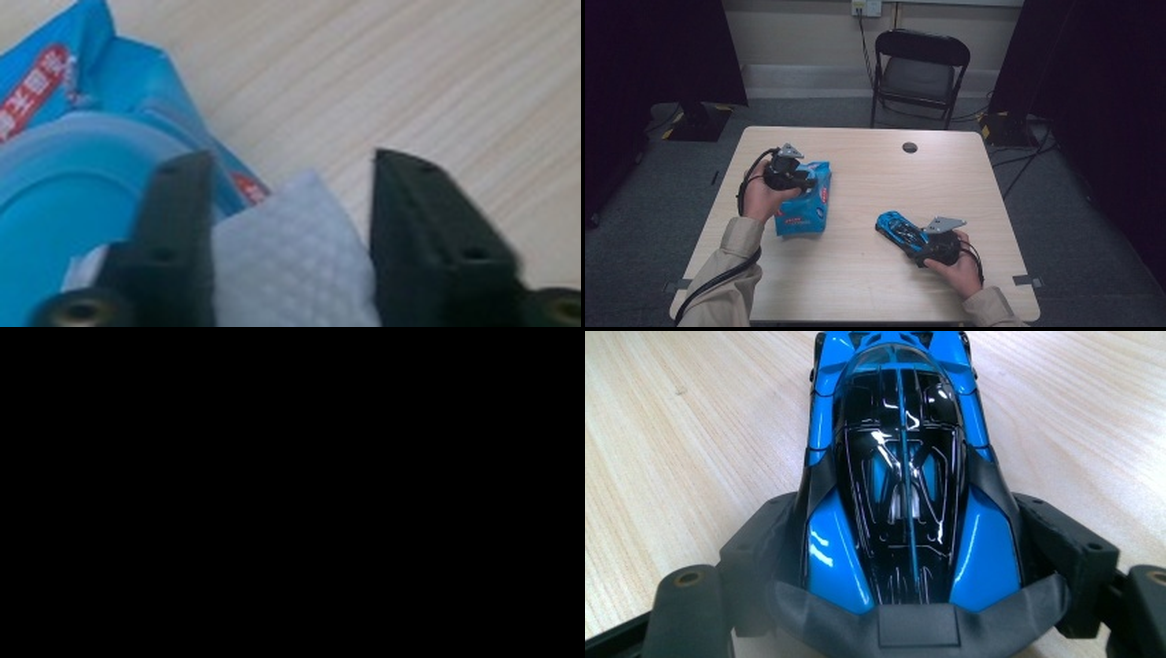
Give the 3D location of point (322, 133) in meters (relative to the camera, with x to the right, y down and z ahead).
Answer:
(0.011, -0.011, 0.247)

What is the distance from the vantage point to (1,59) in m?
0.20

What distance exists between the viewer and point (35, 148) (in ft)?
0.48

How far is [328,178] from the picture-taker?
239 millimetres

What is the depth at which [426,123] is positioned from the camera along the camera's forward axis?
25.2 centimetres

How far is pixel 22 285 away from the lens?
14.0 centimetres

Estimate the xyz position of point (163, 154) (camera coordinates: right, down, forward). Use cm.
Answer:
(-2.8, -0.2, 14.6)

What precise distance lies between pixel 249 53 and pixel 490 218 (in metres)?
0.11

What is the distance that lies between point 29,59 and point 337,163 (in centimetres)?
11.1

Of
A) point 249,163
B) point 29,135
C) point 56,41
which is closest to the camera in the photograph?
point 29,135

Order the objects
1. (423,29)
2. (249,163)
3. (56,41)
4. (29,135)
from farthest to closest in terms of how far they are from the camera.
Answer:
(423,29) > (249,163) > (56,41) > (29,135)

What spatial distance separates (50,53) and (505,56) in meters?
0.17

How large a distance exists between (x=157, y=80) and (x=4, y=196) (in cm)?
5.8

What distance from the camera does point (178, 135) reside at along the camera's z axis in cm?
15.7

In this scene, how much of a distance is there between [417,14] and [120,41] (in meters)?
0.13

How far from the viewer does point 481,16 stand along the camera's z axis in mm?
277

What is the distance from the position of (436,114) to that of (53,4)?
0.523 ft

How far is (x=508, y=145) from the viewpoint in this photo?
25.0 centimetres

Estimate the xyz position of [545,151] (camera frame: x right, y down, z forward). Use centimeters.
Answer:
(9.2, -0.4, 25.0)

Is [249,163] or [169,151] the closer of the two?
[169,151]

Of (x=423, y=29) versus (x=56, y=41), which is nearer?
(x=56, y=41)

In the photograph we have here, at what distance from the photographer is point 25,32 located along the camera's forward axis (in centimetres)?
25.9
